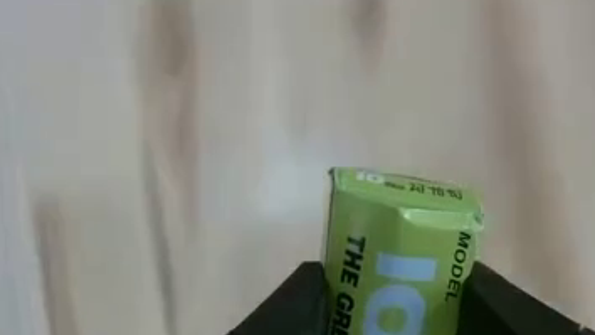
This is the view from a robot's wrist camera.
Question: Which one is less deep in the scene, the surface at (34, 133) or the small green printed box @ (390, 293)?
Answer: the small green printed box @ (390, 293)

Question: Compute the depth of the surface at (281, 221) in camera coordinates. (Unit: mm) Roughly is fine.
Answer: 183 millimeters

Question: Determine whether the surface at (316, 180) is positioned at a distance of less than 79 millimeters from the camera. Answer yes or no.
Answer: no

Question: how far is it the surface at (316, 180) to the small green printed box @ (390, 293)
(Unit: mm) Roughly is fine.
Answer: 96 millimeters

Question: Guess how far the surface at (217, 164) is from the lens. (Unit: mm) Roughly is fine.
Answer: 187 millimeters

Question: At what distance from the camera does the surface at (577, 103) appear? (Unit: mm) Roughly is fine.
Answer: 168 millimeters

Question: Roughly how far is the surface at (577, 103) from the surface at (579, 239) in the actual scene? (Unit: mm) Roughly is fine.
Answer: 44 millimeters

